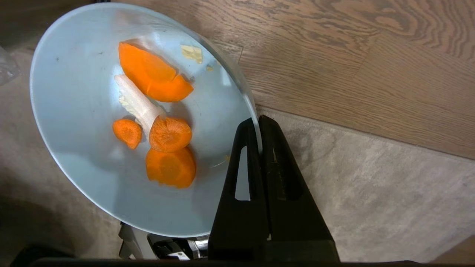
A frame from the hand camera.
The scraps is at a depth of 5.5 inches.
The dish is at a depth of 5.5 inches.
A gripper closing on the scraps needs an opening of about 0.9 inches.
